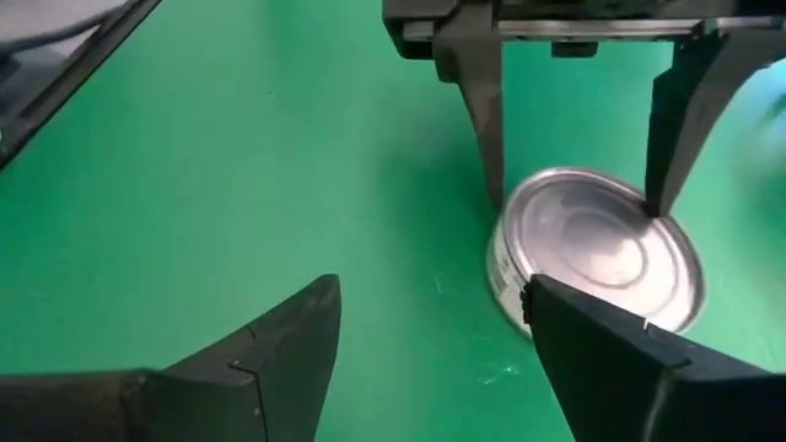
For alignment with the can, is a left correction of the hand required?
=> no
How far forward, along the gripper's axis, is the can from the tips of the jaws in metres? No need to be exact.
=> approximately 0.05m
